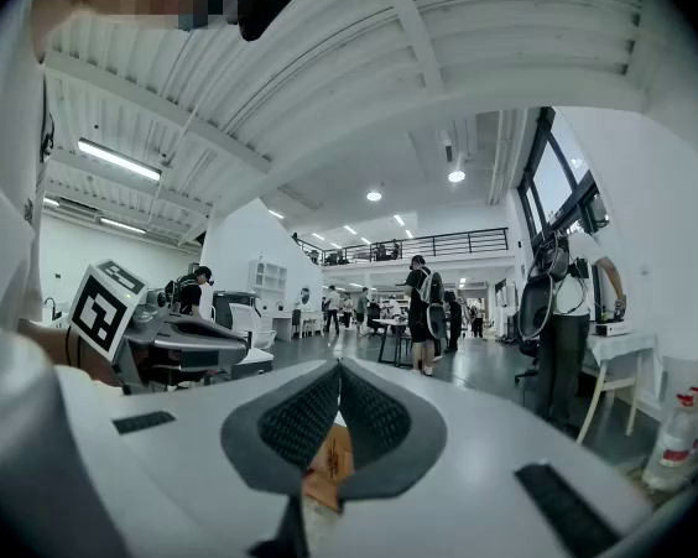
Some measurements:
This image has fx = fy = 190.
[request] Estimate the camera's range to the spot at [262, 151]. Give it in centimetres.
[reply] 180.3cm.
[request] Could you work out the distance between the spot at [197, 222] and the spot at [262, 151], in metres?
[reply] 2.980m.
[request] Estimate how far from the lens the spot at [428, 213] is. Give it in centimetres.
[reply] 707.4cm.
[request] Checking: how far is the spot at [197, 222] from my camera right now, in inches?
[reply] 135.7in.
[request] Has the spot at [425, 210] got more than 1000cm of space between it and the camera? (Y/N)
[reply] N.
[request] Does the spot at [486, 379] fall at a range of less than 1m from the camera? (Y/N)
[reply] N.
